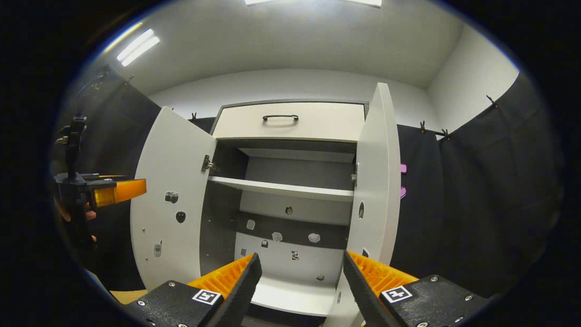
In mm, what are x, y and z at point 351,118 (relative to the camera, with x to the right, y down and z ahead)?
(178, -153, 459)

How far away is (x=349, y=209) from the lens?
2.009ft

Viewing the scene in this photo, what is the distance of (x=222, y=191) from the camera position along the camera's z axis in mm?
597

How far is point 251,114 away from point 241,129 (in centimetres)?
7.0

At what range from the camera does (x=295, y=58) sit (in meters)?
1.87

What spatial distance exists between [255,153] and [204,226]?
15.10 inches

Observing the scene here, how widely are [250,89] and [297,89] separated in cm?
62.9

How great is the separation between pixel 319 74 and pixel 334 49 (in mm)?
464

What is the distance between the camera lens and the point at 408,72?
1.57m

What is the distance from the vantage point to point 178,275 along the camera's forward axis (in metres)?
0.32

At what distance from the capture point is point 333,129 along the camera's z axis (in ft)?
1.49

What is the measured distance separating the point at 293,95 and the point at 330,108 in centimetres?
154.1

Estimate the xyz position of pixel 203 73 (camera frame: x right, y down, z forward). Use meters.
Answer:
(-1.444, -1.701, 2.140)

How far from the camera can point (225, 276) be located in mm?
91

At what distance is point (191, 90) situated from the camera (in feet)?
7.56

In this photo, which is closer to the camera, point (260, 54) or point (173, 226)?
point (173, 226)

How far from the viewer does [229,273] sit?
97mm

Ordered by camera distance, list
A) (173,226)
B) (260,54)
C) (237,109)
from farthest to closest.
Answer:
(260,54) > (237,109) > (173,226)

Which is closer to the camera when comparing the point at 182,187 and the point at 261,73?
the point at 182,187

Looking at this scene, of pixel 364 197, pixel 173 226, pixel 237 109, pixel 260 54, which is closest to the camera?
pixel 364 197

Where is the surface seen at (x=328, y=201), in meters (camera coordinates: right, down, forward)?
(0.150, 0.170, 0.640)

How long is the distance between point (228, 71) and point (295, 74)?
41.89 inches

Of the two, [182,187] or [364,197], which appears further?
[182,187]
